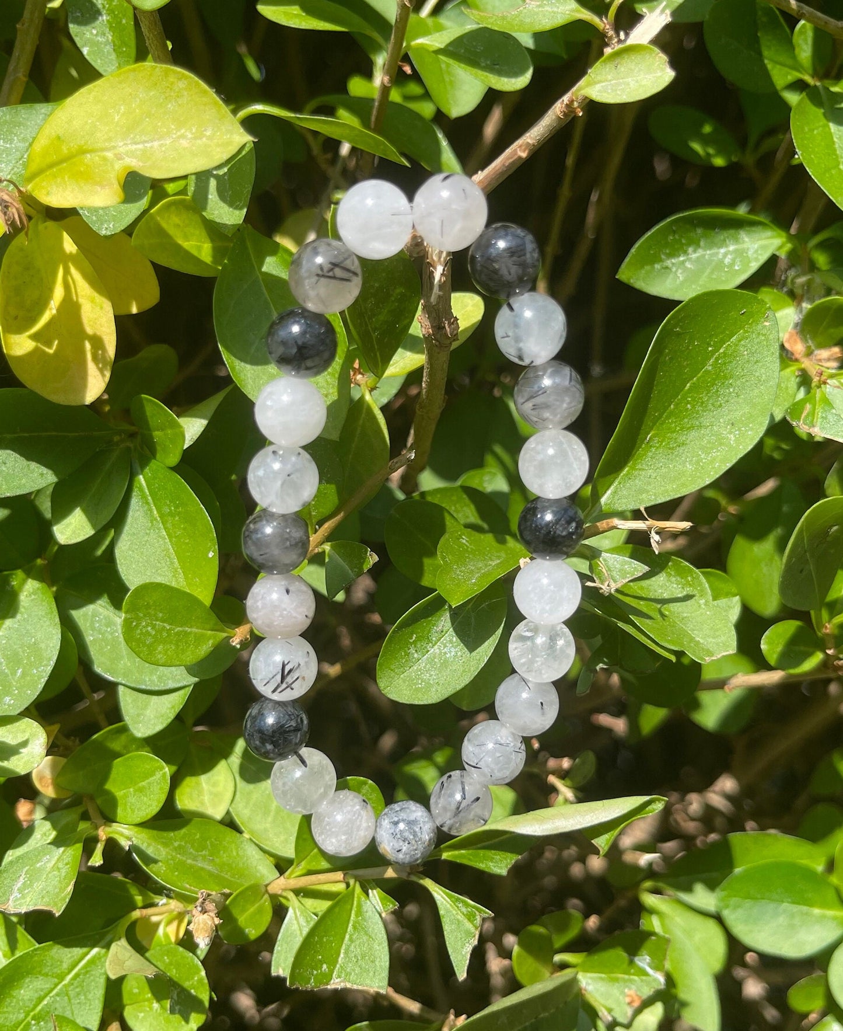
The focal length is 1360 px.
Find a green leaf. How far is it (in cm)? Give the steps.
Pixel: (692, 401)
Opposite edges: (622, 508), (761, 300)
Apparent span = sqrt((761 - 622)**2 + (508 - 300)**2) = 250 px
Actual span ~ 2.8 cm
Depth = focal length * actual span / apparent span = 1360 * 2.8 / 250 = 15.2 cm
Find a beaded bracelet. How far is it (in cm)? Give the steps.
Pixel: (295, 488)
Opposite edges: (388, 854), (434, 180)
Apparent span = sqrt((434 - 388)**2 + (854 - 180)**2) = 676 px
Actual span ~ 7.8 cm
Depth = focal length * actual span / apparent span = 1360 * 7.8 / 676 = 15.7 cm
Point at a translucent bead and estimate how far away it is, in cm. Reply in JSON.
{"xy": [374, 219], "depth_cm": 14.5}
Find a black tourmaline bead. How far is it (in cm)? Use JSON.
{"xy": [504, 260], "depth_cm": 14.9}
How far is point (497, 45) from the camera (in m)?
0.16
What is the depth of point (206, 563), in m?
0.16
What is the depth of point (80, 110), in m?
0.14
